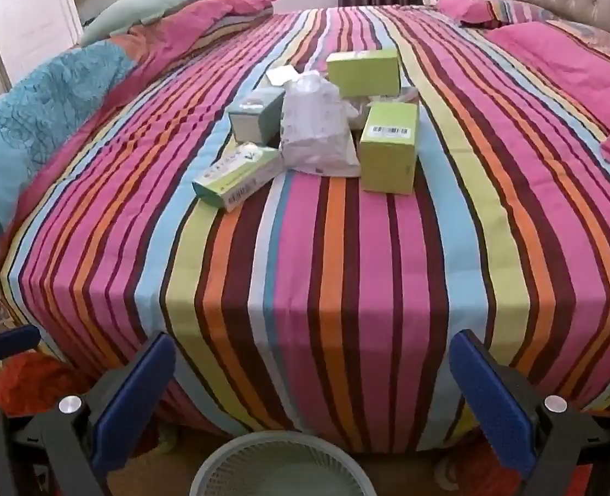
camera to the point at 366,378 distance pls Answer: 0.27 m
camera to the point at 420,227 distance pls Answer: 0.27 m
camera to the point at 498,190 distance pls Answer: 0.28 m
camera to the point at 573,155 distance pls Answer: 0.31 m
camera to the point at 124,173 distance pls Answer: 0.42 m
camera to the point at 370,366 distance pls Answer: 0.26 m
